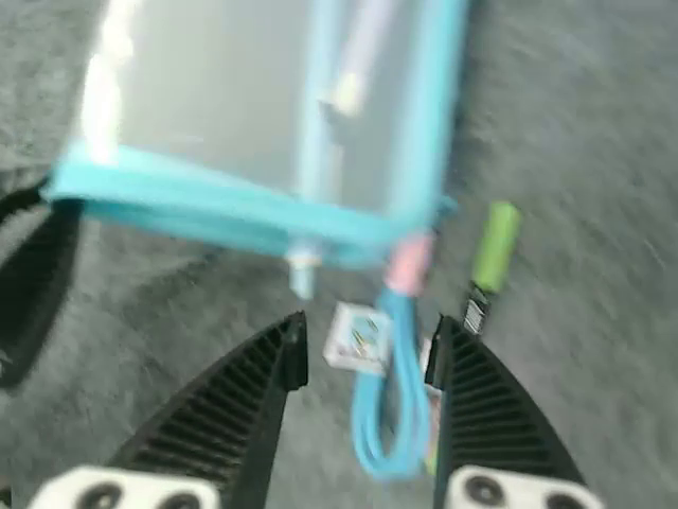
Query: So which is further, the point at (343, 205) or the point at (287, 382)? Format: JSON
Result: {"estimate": "point at (343, 205)"}
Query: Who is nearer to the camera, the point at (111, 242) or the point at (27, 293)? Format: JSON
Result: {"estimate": "point at (27, 293)"}
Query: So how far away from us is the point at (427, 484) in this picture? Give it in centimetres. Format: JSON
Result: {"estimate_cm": 24.7}
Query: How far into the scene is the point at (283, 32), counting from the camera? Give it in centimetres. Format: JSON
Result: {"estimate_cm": 21.7}
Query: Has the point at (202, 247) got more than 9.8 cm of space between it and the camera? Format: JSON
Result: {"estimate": true}
